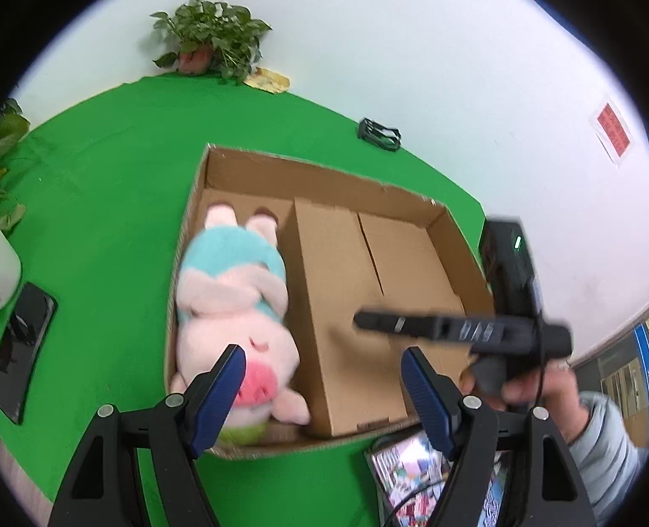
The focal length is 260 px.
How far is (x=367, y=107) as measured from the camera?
77.5 cm

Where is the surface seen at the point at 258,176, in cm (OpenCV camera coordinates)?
(-9.1, -12.1, 33.8)

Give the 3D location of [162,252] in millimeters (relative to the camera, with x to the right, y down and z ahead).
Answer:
(-190, -15, 263)

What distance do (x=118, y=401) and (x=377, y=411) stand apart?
0.23 m

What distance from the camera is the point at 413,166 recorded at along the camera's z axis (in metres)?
0.75

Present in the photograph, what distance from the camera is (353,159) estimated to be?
60.0cm

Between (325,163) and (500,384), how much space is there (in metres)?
0.51

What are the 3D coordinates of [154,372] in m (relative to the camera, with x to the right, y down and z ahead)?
(-0.158, 0.098, 0.188)

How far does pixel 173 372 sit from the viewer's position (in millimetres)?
138

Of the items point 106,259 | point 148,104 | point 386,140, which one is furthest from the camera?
point 386,140

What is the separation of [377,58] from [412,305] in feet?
2.59

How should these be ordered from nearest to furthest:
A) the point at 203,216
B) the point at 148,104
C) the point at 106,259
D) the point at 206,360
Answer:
the point at 206,360 < the point at 106,259 < the point at 203,216 < the point at 148,104

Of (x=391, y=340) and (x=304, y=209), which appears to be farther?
(x=304, y=209)

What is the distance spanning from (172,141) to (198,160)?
9.2 cm

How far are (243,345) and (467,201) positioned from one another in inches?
34.67

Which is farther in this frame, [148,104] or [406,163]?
[406,163]

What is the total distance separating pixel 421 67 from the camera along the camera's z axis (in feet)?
2.04

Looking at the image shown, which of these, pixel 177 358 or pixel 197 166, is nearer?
pixel 177 358

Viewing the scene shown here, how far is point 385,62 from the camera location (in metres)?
0.65

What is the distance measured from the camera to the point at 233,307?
0.523 ft

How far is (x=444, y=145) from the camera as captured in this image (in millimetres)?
776

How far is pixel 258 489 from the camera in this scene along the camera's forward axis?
15.9 centimetres

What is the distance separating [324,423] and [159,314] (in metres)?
0.19
